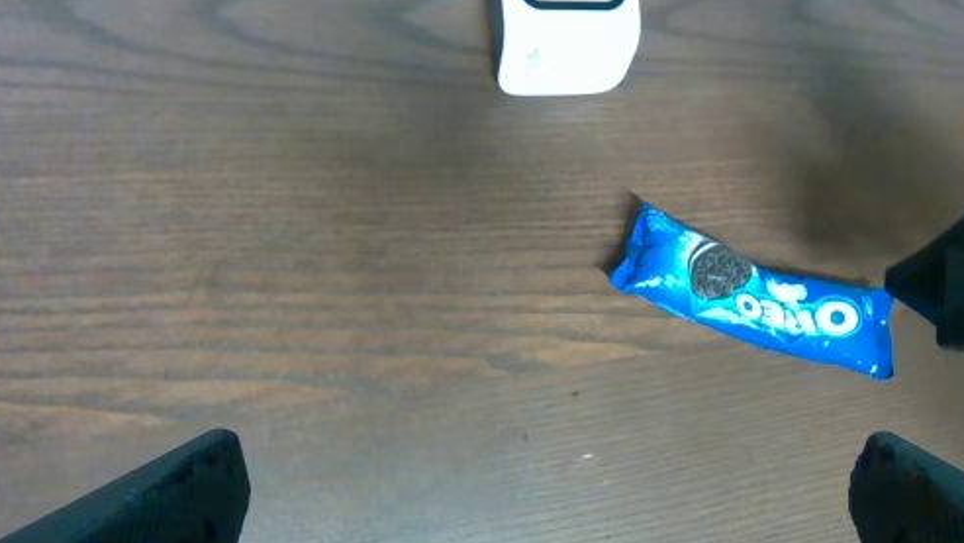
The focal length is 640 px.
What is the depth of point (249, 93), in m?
0.388
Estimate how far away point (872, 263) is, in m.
0.458
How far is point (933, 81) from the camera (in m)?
0.533
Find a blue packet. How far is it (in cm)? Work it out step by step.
Pixel: (812, 318)
Edge pixels: (627, 248), (891, 343)
Span in pixels = √((891 − 627)² + (343 − 248)²) = 281 px
True span ≈ 18.1 cm
Depth = focal length × true span ÷ span in pixels = 640 × 18.1 ÷ 281 = 41.2 cm
